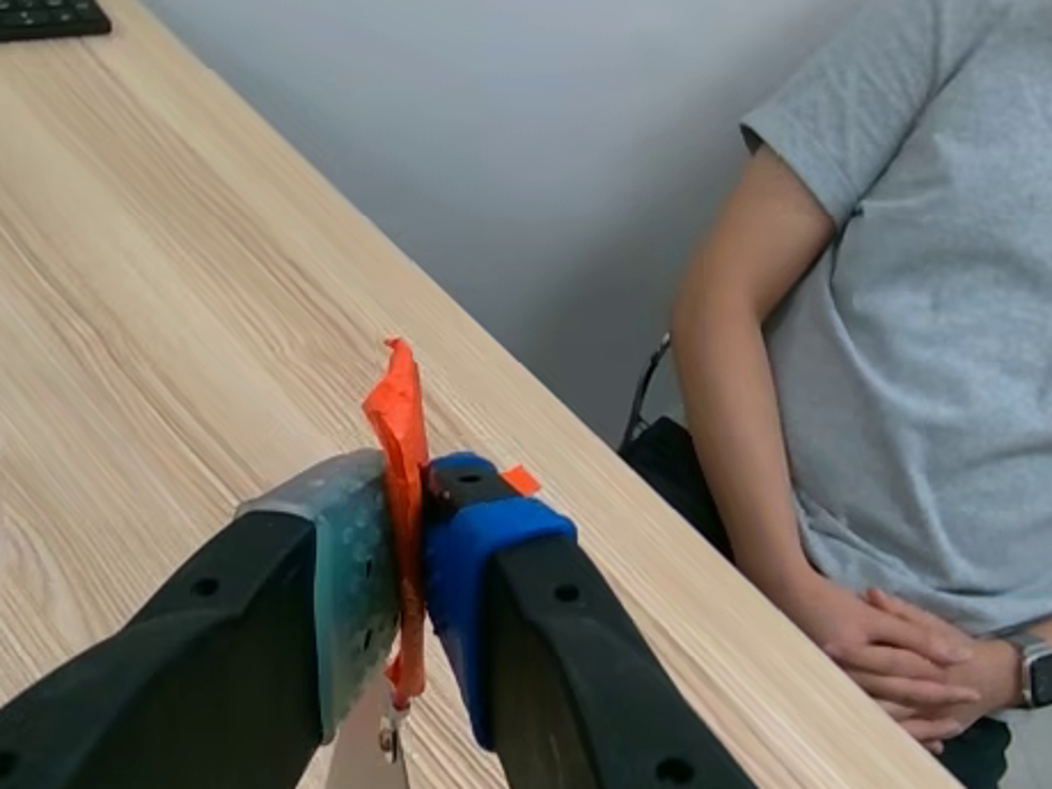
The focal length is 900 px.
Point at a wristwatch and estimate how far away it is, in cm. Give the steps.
Position in the image: (1043, 668)
Opposite edges: (1027, 633), (1051, 705)
Size in pixels = √((1051 - 1027)² + (705 - 633)²) = 76 px
True size ≈ 5.9 cm
Distance = focal length × true size / size in pixels = 900 × 5.9 / 76 = 69.9 cm
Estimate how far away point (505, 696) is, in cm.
9.9
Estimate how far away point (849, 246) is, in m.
0.75
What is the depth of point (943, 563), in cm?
70.9
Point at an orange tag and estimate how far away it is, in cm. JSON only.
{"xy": [381, 409], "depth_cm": 12.0}
